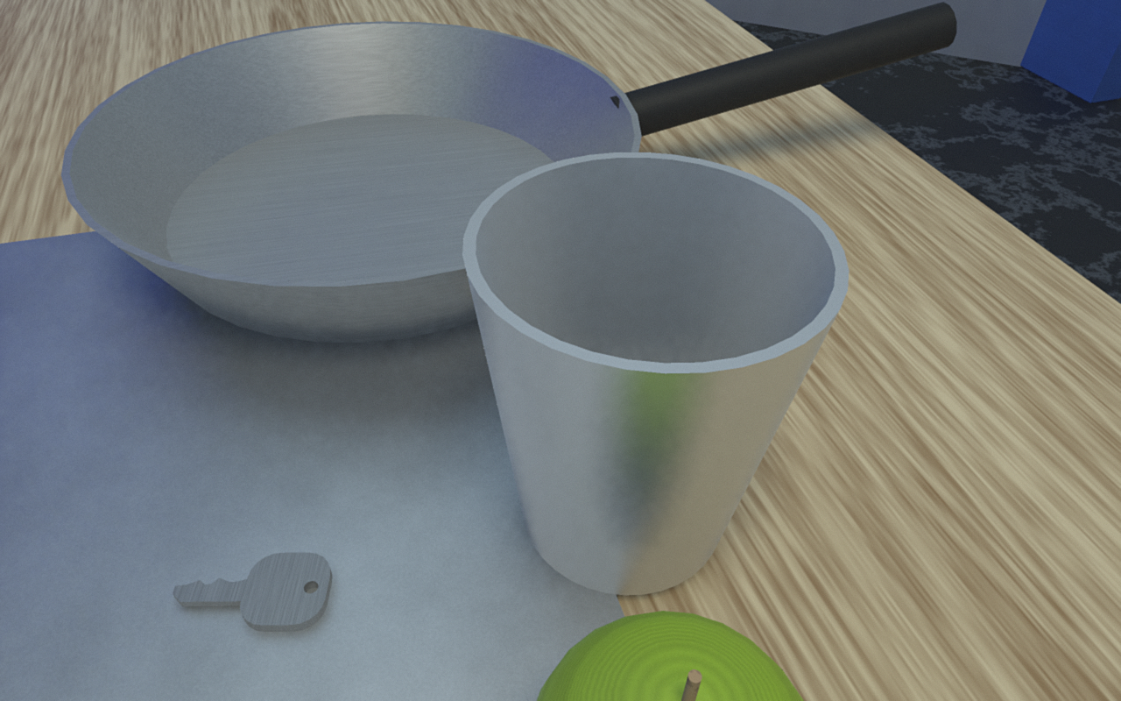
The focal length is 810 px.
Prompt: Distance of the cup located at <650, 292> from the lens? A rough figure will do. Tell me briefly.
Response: Maybe 245 mm.

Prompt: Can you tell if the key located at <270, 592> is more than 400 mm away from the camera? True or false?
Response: false

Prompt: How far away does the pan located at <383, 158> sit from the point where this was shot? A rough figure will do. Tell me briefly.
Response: 414 mm.

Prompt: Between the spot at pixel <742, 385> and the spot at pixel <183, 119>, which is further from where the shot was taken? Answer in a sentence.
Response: It's the spot at pixel <183, 119>.

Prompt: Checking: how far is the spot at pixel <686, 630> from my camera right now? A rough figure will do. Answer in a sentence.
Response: The spot at pixel <686, 630> sits about 168 mm away.

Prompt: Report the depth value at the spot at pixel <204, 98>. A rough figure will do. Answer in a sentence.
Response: The depth is 405 mm.

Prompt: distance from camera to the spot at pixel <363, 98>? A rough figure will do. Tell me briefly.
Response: 447 mm.

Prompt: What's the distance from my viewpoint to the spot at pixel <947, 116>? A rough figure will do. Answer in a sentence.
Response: It's roughly 2042 mm from the lens.

